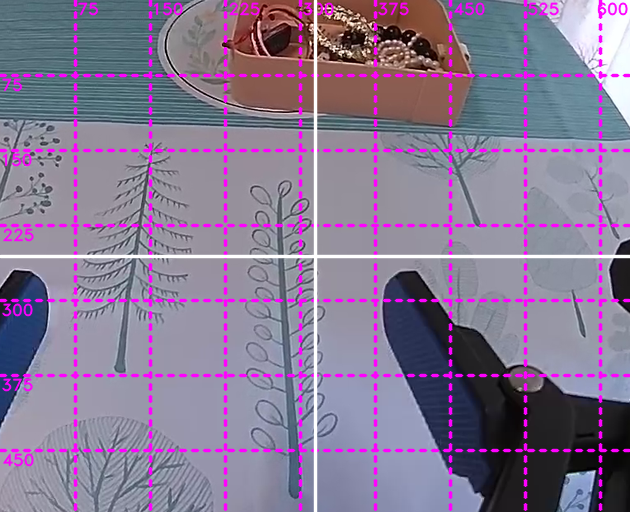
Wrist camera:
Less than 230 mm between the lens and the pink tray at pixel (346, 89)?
no
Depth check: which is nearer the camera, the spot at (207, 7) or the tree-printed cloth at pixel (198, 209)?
The tree-printed cloth at pixel (198, 209) is nearer.
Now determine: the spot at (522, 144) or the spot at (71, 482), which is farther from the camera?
The spot at (522, 144).
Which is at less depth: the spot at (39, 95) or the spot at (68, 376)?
I'd say the spot at (68, 376).
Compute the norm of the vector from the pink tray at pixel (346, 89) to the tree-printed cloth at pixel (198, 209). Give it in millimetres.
It's about 132 mm.
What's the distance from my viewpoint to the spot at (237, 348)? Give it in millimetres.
Maybe 253 mm.
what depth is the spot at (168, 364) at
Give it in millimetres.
I'd estimate 243 mm.
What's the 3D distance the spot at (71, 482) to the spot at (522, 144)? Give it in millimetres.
367 mm or so.
